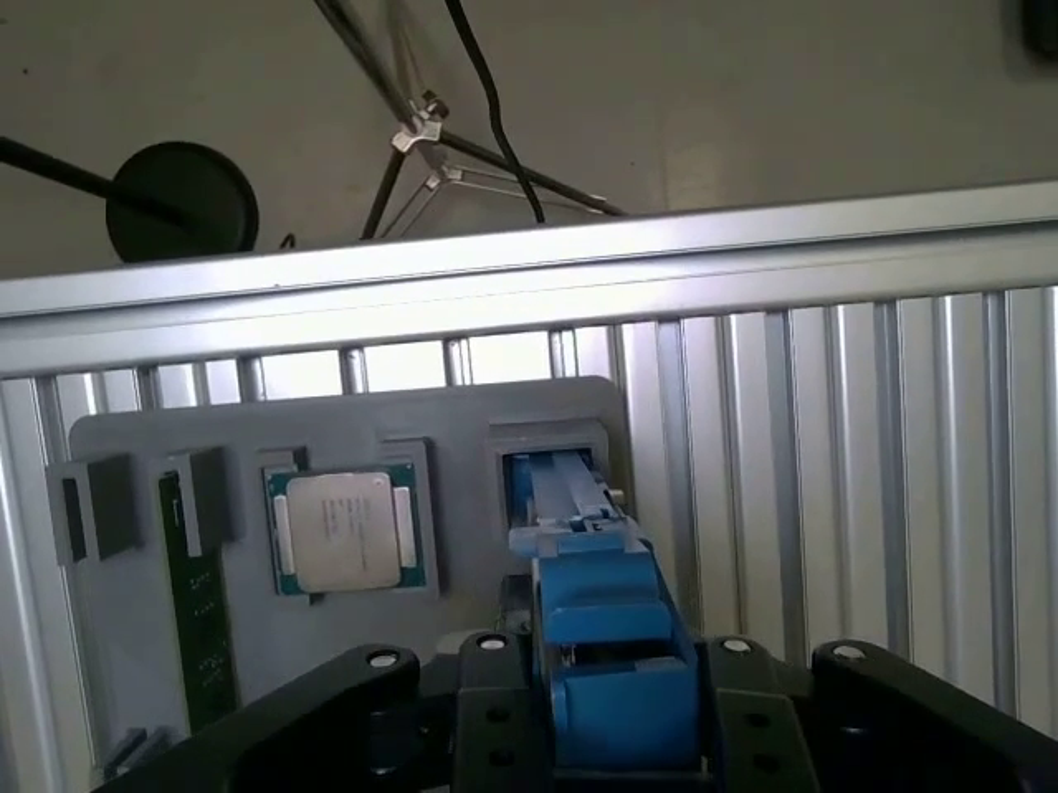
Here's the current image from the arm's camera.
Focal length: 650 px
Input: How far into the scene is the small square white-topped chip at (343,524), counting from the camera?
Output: ~22.8 cm
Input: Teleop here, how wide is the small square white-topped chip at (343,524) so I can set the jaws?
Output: ~3.7 cm
